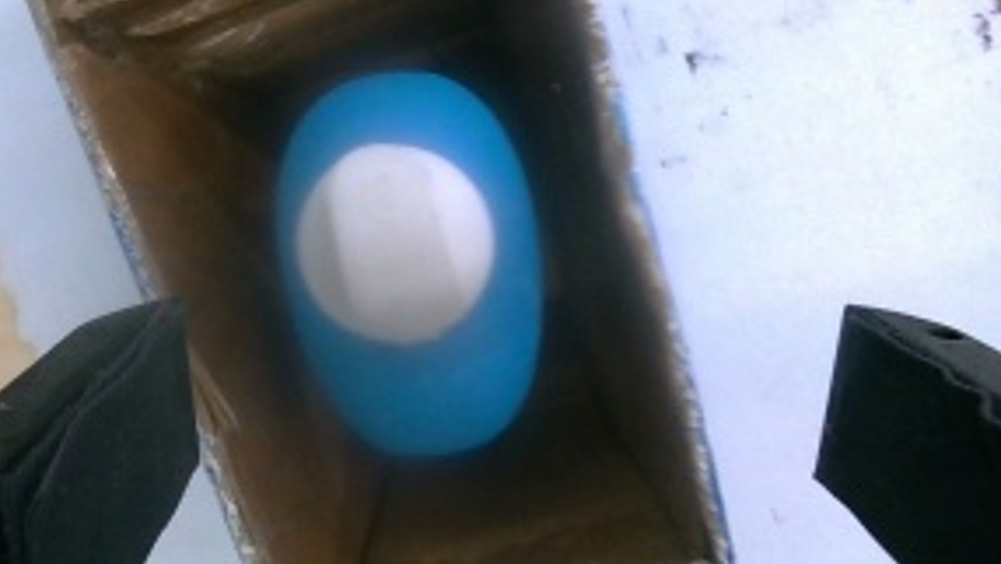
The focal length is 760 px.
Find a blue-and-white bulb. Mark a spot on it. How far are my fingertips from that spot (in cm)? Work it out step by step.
Where the fingertips would meet: at (496, 334), depth ≈ 11.4 cm
Blue-and-white bulb: at (407, 229), depth ≈ 12.0 cm
Ahead = object depth − fingertip depth = 12.0 − 11.4 = 0.6 cm
Right of the fingertips ≈ -1.3 cm
Down from the fingertips ≈ -1.6 cm
Distance = √(ahead² + right² + down²) = √(0.6² + (-1.3)² + (-1.6)²) = 2.1 cm
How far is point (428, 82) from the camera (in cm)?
15.3
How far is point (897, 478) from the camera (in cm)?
8.3
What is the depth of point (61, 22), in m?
0.154
